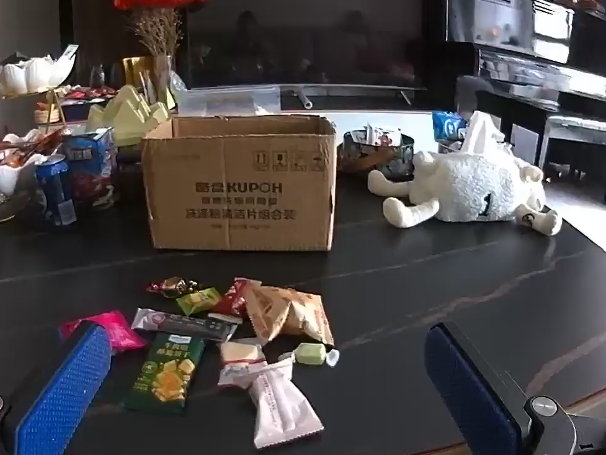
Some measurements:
estimated width of the cardboard box at 225,183	9.2 inches
farther from lens, the green cracker packet at 160,388 or the cardboard box at 225,183	the cardboard box
spatial distance the plush sheep at 459,186 to the cardboard box at 225,183	13.9 inches
